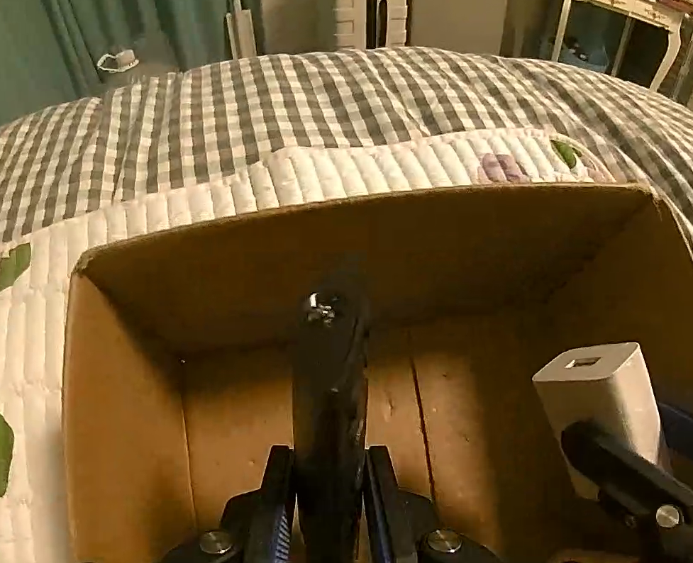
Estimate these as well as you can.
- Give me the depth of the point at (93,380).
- 0.115 metres
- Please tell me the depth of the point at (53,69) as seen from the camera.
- 1.415 metres
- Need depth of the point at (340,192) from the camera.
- 0.269 metres
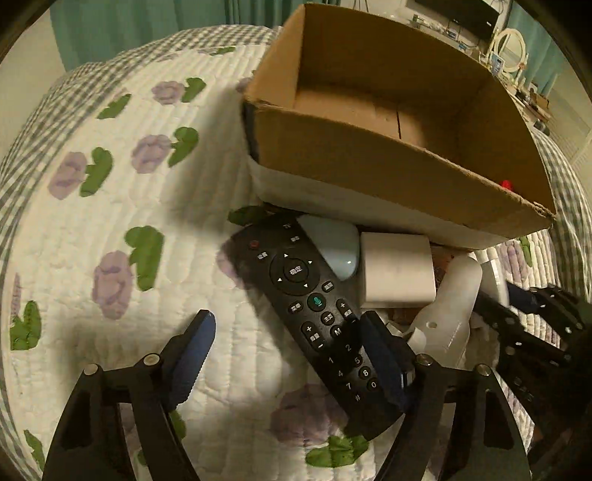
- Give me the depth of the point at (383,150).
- 0.084 metres
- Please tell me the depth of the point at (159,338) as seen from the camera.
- 0.109 metres
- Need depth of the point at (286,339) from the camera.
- 0.121 metres
